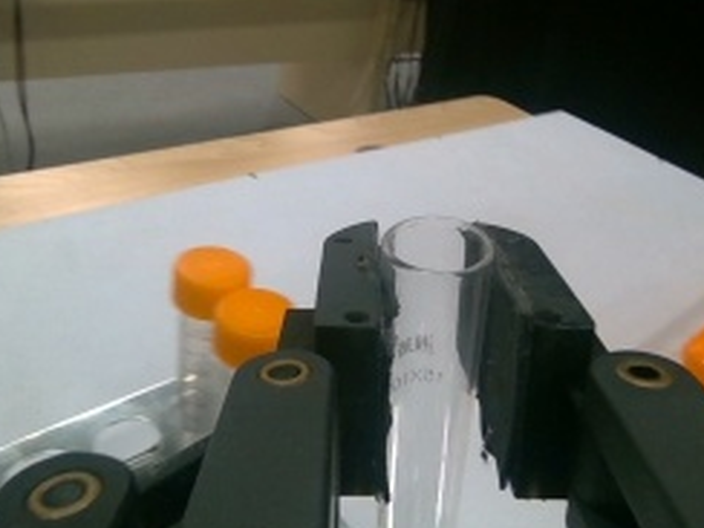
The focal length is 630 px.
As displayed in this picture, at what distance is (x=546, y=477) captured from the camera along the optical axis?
8.5 cm

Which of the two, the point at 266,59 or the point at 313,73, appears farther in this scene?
the point at 313,73

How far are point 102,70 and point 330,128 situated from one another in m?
1.134

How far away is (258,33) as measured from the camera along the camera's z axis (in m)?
1.708

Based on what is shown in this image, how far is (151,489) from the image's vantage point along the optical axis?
68 millimetres

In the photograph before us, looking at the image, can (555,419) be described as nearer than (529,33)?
Yes

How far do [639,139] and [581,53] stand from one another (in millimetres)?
238

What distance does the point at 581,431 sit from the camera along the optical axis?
0.259ft

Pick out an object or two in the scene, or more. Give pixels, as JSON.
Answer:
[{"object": "uncapped clear tube", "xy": [434, 399]}]

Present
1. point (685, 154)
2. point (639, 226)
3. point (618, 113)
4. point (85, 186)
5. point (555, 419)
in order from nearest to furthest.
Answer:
1. point (555, 419)
2. point (85, 186)
3. point (639, 226)
4. point (685, 154)
5. point (618, 113)

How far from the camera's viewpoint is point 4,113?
4.791ft

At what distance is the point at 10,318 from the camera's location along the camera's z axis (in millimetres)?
319

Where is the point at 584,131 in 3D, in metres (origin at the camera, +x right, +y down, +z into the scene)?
(0.246, -0.141, 0.660)

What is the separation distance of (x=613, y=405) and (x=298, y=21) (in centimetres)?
183.8

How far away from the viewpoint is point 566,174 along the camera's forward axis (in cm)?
56.3

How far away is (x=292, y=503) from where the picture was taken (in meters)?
0.054

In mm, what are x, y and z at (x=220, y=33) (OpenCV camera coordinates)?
(-344, -606, 1649)

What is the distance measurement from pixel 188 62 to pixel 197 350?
5.298 feet
